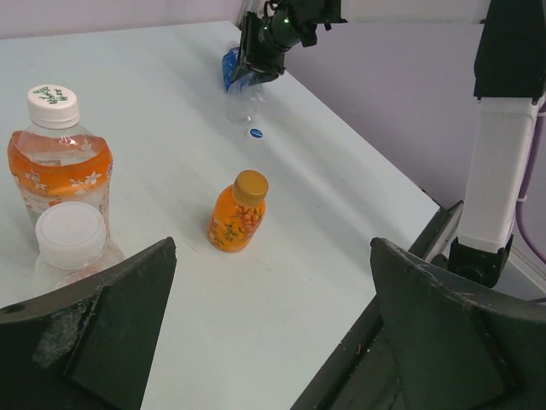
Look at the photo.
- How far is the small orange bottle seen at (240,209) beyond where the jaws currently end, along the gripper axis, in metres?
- Roughly 0.169 metres ahead of the tips.
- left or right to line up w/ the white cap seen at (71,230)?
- Left, as far as I can tell.
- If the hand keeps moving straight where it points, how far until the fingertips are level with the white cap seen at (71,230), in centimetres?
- Estimated 2.0 centimetres.
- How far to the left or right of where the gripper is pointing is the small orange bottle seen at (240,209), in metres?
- 0.040 metres to the left or so.
